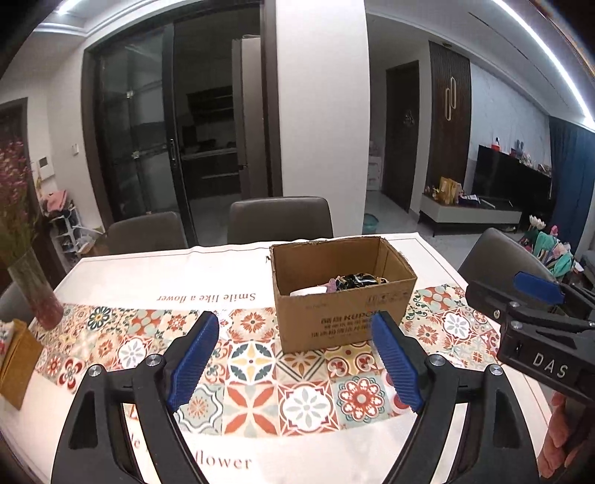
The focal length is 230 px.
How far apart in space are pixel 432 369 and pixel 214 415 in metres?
0.359

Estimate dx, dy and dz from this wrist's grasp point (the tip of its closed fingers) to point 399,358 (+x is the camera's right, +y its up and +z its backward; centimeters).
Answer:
(4.5, -1.0, 4.7)

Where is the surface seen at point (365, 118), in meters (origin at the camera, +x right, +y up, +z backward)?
(0.467, 0.889, -1.267)

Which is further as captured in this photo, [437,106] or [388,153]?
[388,153]

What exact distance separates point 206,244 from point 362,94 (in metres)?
1.931

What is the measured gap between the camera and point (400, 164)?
2.867 m

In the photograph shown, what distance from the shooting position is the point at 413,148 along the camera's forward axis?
245.8 centimetres

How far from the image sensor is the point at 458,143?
1.999 m

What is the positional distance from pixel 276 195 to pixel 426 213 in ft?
6.030

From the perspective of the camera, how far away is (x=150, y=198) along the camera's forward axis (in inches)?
60.20

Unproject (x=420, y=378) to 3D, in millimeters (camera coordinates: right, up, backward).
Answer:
(48, -48, -68)

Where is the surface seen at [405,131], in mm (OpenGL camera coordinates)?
(1530, 1675, -2561)

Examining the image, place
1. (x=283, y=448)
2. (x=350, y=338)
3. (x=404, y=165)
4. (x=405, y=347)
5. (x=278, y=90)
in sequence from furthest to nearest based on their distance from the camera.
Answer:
(x=404, y=165) → (x=278, y=90) → (x=350, y=338) → (x=283, y=448) → (x=405, y=347)

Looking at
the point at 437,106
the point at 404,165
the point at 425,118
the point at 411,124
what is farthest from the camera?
the point at 404,165

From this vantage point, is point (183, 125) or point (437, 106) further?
point (183, 125)

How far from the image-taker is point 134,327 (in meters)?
0.436

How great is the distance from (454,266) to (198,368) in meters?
2.293

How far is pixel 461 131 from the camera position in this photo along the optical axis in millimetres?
1912

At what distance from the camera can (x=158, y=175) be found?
1.443m

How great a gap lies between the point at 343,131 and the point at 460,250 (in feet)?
5.858

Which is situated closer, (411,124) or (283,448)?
(283,448)

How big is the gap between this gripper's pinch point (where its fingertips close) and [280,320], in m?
0.223

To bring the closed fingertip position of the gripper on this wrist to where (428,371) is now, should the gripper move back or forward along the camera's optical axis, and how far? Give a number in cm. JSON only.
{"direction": "back", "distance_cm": 6.1}

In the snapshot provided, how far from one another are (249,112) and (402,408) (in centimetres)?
171.6

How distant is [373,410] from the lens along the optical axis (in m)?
0.290

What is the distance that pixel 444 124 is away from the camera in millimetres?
1883

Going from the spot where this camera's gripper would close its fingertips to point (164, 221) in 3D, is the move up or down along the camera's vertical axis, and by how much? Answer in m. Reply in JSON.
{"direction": "up", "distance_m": 0.153}
